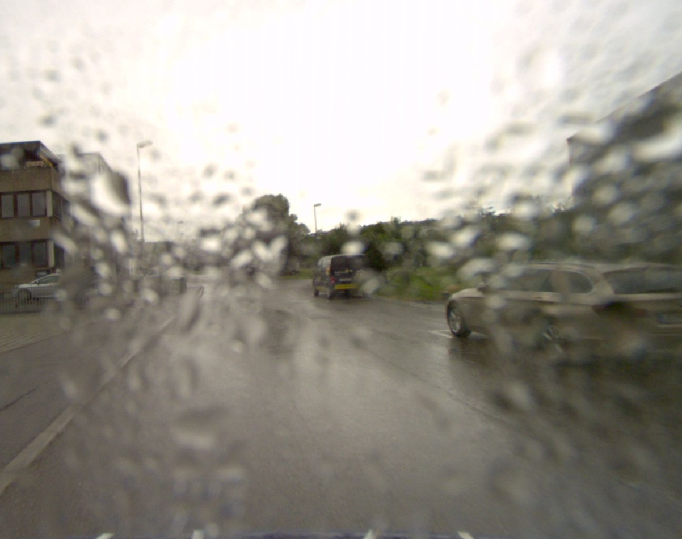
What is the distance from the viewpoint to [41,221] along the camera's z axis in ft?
95.1

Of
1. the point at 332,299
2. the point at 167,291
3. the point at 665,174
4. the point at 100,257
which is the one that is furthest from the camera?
the point at 100,257

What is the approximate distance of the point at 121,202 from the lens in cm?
4356

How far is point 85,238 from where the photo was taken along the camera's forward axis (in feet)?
120

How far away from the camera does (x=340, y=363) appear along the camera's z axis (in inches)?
352

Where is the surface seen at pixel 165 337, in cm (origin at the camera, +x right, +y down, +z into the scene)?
(-444, 170, 1228)

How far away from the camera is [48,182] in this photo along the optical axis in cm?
2918

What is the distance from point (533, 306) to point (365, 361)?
261 centimetres

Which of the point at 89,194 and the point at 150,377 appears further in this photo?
the point at 89,194

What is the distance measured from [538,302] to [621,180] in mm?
25137

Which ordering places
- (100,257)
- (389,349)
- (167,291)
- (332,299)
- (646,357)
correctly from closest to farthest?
(646,357)
(389,349)
(332,299)
(167,291)
(100,257)

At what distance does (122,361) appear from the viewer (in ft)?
28.7

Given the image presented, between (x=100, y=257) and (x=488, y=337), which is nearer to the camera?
(x=488, y=337)

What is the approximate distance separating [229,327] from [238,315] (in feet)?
9.63

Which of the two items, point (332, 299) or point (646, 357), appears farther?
point (332, 299)

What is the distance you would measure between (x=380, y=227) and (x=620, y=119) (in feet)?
41.6

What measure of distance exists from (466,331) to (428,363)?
2.15 m

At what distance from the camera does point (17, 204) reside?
28801 millimetres

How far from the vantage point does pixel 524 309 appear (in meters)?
9.17

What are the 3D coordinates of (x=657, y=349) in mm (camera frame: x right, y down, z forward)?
(3582, 971, 7518)

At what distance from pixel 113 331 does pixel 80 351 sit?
363 centimetres

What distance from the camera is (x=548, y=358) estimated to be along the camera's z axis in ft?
28.4

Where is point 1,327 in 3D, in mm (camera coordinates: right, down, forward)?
(-10756, 1859, 14202)
